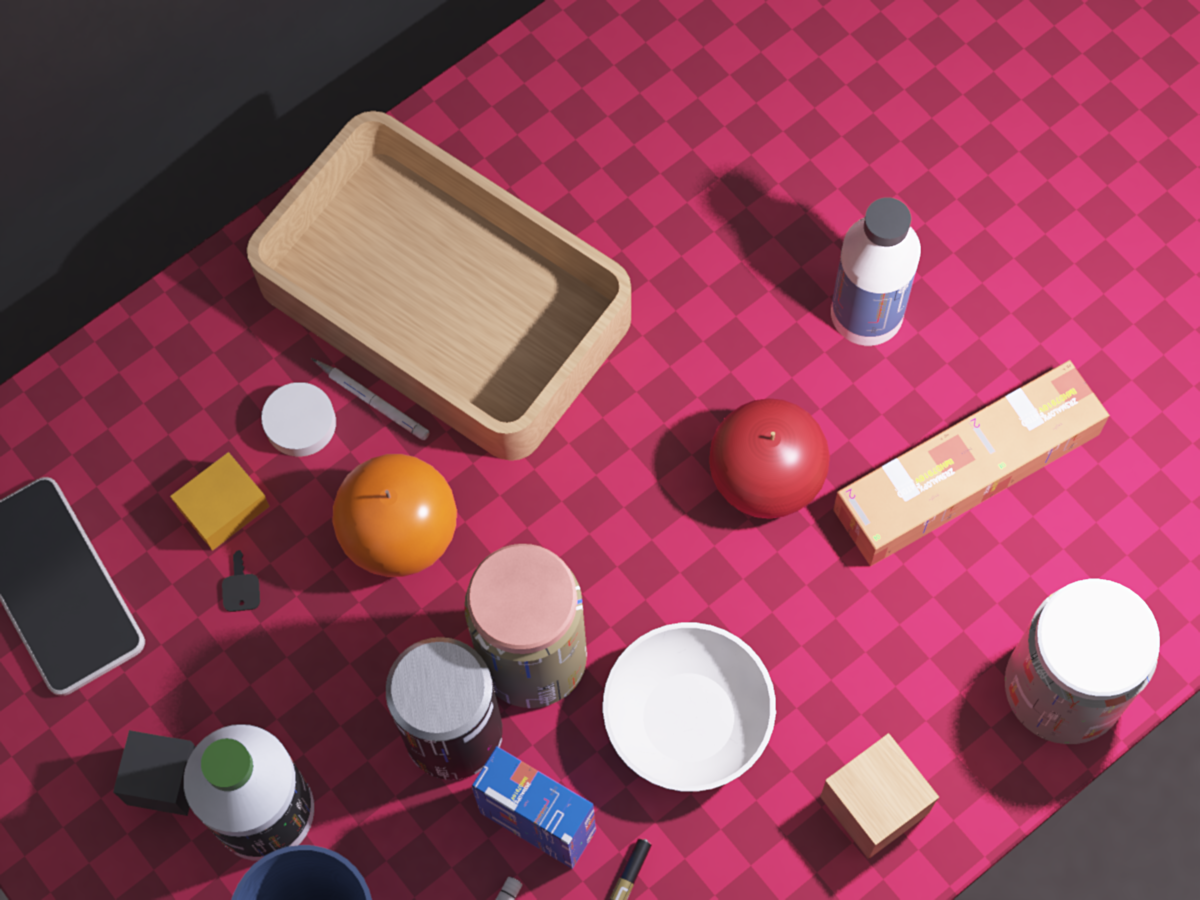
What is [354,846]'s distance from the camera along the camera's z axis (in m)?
1.496

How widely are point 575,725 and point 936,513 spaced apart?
0.281 meters

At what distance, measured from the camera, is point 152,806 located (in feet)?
4.901

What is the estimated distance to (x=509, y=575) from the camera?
1.406m

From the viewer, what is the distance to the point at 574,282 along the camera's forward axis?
1631 mm

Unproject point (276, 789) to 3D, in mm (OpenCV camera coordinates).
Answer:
(-199, 209, 1399)

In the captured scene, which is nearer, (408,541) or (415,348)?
(408,541)

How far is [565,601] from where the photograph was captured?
140.0 centimetres

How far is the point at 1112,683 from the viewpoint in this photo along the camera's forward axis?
1.396 m

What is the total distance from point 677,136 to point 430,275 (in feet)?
0.694

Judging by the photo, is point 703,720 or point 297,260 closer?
point 703,720

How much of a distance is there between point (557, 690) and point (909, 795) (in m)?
0.239

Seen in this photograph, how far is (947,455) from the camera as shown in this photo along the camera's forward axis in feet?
5.058

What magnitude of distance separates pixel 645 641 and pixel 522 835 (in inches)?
5.92

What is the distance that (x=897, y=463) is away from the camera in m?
1.540

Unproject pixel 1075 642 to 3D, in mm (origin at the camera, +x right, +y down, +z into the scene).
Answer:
(294, 119, 1406)

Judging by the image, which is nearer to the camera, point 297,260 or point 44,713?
point 44,713

